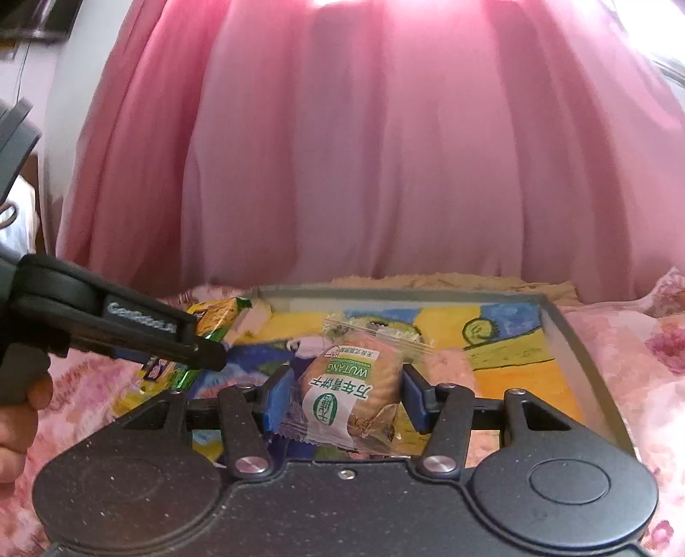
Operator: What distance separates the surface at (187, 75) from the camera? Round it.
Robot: 40 centimeters
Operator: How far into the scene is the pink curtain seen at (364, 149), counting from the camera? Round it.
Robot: 48 centimeters
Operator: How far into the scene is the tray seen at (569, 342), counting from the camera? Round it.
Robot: 23 centimeters
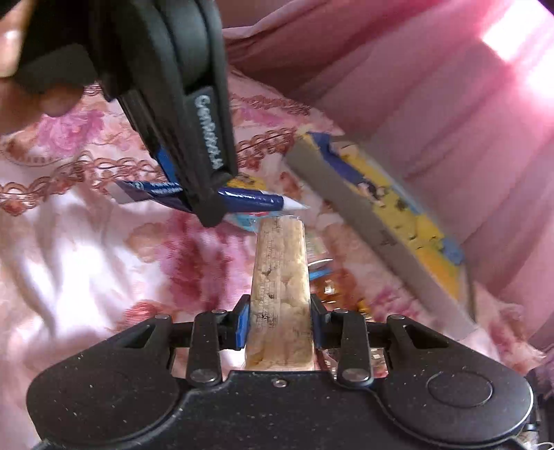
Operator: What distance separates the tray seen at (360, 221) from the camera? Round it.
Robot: 31 centimeters
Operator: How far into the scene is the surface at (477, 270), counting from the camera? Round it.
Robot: 56 centimeters
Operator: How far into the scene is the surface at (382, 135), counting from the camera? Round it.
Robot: 63 centimeters
